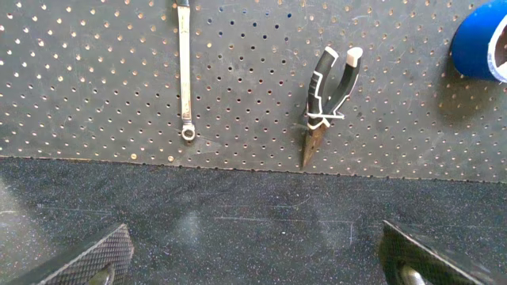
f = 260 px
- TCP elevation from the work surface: 15.1 cm
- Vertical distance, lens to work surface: 23.2 cm
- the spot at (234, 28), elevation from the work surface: 18.9 cm
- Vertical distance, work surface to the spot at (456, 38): 19.8 cm
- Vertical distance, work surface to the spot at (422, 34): 19.9 cm
